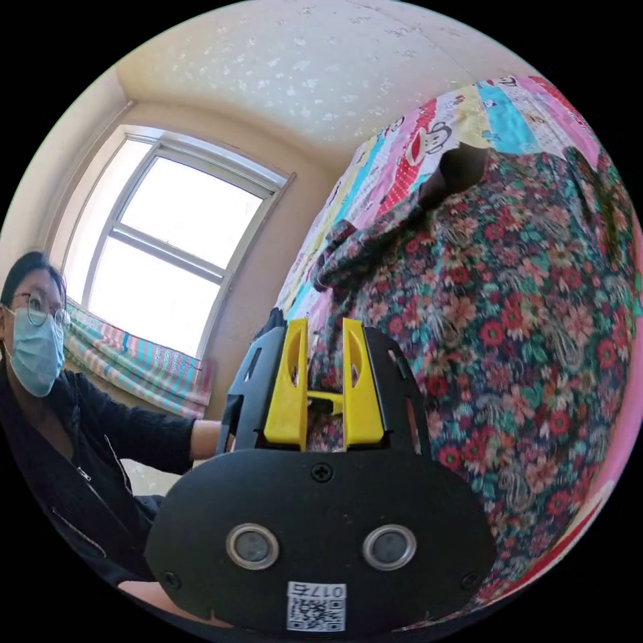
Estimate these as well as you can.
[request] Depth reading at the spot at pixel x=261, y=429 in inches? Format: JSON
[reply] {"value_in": 2.4}
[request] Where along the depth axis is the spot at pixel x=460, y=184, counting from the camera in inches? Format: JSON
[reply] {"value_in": 7.0}
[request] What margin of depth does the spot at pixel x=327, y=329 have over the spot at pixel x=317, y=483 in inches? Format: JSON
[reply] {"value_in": 12.7}
